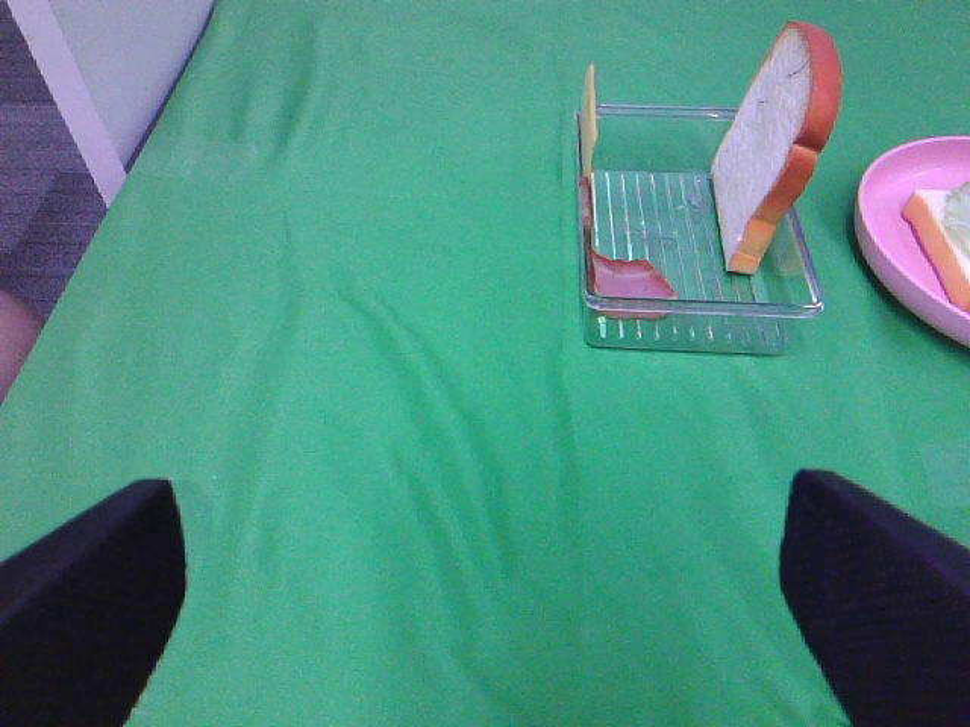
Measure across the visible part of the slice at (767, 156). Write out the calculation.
True size ≈ 14.0 cm
Edges: (723, 246), (828, 35)
Apparent size = √((828 − 723)² + (246 − 35)²) = 236 px
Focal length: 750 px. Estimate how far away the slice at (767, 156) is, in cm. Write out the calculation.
Depth = focal length × true size ÷ apparent size = 750 × 14.0 ÷ 236 = 44.5 cm
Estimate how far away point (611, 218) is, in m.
0.534
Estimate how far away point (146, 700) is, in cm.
32.9
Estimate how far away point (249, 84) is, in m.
0.637
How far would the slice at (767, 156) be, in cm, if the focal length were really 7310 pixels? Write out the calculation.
Depth = focal length × true size ÷ apparent size = 7310 × 14.0 ÷ 236 = 433.6 cm
